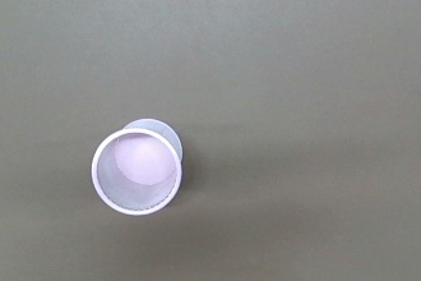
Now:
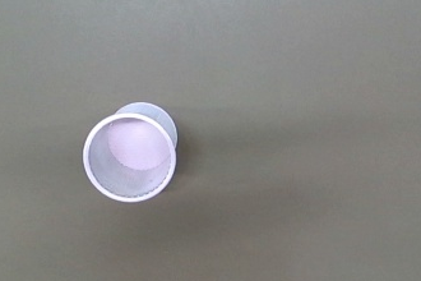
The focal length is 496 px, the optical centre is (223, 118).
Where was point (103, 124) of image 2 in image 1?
[111, 139]
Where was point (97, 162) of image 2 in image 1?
[104, 176]
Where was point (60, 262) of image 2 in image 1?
[66, 275]
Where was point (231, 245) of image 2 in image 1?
[234, 260]
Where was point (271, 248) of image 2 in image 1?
[273, 263]
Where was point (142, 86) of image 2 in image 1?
[149, 102]
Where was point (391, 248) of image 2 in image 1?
[391, 264]
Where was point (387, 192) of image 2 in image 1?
[387, 208]
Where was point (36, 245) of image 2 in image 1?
[42, 258]
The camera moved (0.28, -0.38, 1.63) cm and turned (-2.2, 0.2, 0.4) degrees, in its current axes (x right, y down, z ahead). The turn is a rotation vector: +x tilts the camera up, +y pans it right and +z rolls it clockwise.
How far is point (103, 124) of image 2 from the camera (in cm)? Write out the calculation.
Match in image 1: (111, 139)
Lens distortion: small
With the camera's turn undone = (111, 139) rotated by (2.2, -0.2, -0.4) degrees = (109, 121)
Disparity in x = 109 − 103 = 6 px, too small to triangulate
Depth ≈ 47.5 cm
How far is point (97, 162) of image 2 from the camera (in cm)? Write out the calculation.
Match in image 1: (104, 176)
Lens distortion: small
With the camera's turn undone = (104, 176) rotated by (2.2, -0.2, -0.4) degrees = (103, 158)
Disparity in x = 103 − 97 = 6 px, too small to triangulate
Depth ≈ 50.9 cm
